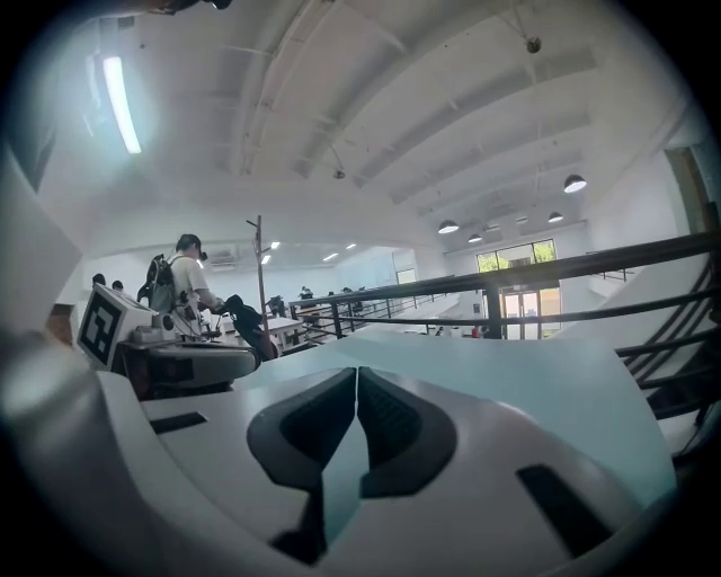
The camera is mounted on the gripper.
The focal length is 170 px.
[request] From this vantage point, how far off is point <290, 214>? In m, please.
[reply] around 3.26 m
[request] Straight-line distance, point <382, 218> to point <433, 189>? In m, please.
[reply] around 1.70 m
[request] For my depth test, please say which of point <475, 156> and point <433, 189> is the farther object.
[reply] point <433, 189>
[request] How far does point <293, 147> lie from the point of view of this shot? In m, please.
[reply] around 2.46 m
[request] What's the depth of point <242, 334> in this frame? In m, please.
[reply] around 1.29 m
